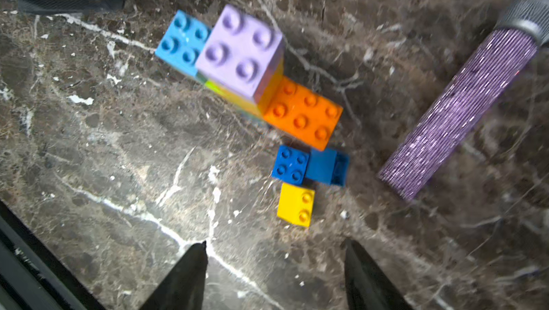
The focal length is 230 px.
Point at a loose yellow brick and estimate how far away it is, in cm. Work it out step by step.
Position in the image: (295, 205)
Opposite edges: (279, 202), (312, 209)
Size in the image = √((312 − 279)² + (209 − 202)²) = 34 px
True size ≈ 3.4 cm
Depth = focal length × true size / size in the image = 230 × 3.4 / 34 = 23.0 cm
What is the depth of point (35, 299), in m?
0.249
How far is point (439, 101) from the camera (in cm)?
22.9
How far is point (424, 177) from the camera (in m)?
0.213
